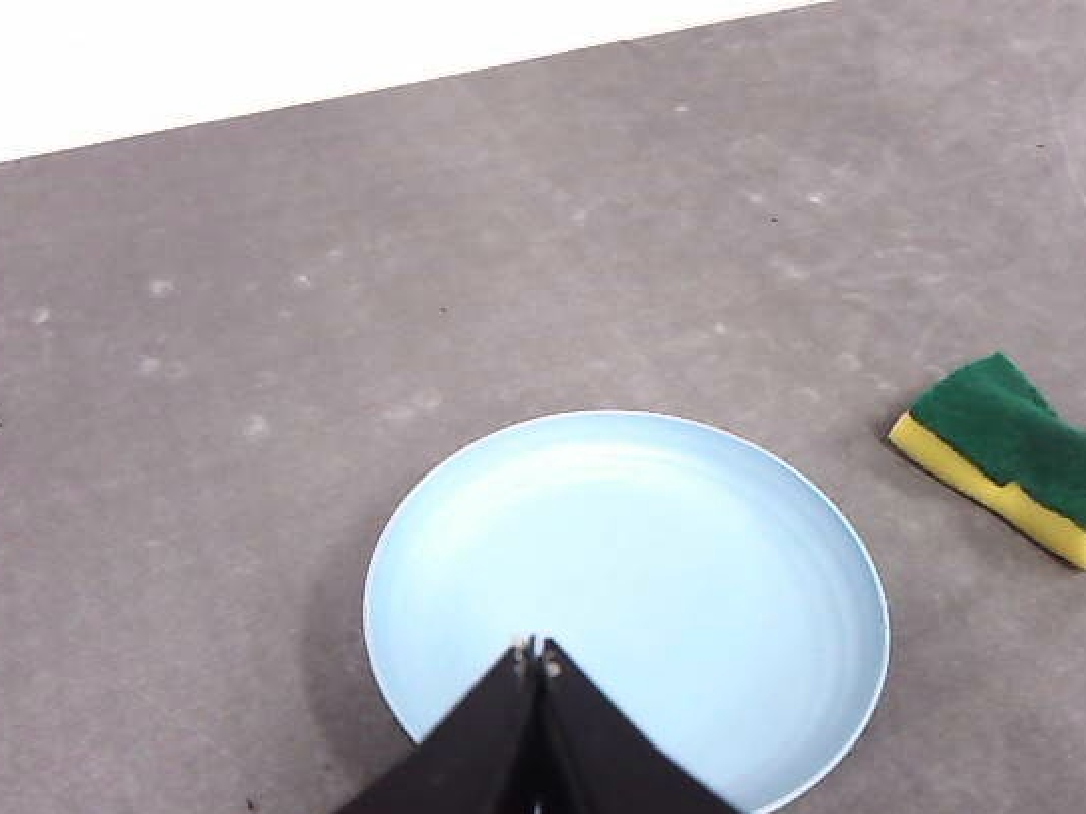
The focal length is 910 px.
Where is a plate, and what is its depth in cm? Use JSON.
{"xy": [688, 565], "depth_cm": 38.9}
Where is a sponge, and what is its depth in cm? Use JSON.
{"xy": [1080, 492], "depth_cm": 39.0}
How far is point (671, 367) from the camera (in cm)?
49.1
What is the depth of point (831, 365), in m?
0.49
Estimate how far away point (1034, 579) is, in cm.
39.1
